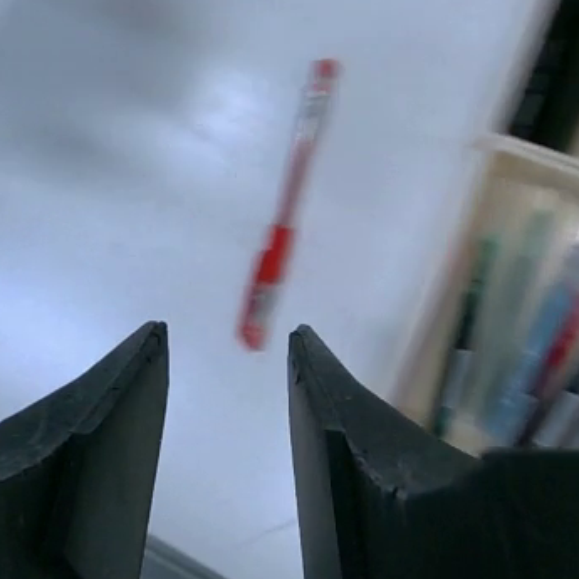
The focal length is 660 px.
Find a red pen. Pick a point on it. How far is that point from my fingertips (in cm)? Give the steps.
Where the fingertips would meet: pixel (225, 338), depth ≈ 14.9 cm
Red pen: pixel (267, 276), depth ≈ 33.3 cm
Forward = object depth − fingertip depth = 33.3 − 14.9 = 18.4 cm
Right of the fingertips ≈ 1.4 cm
Down from the fingertips ≈ -0.8 cm
Straight-line distance = √(forward² + right² + down²) = √(18.4² + 1.4² + (-0.8)²) = 18.5 cm
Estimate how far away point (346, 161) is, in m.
0.32
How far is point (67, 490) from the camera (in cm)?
7.5
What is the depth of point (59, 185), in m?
0.35
